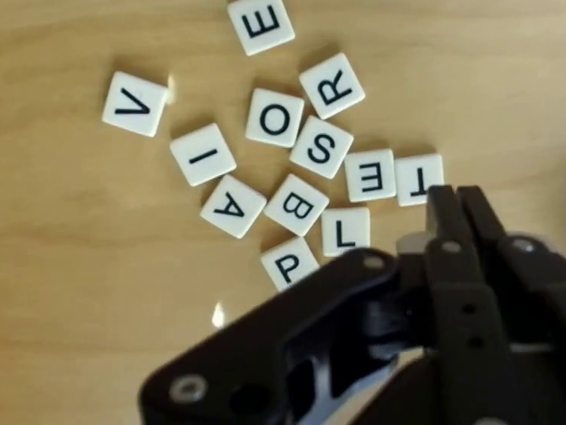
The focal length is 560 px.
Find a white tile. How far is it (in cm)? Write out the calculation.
Position in the image: (329, 82)
Edges: (308, 98), (355, 74)
Size in the image = √((355 − 308)² + (98 − 74)²) = 53 px
Real size ≈ 1.9 cm
Depth = focal length × real size / size in the image = 560 × 1.9 / 53 = 20.1 cm
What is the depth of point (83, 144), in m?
0.200
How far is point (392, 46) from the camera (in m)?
0.205
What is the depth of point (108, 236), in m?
0.210
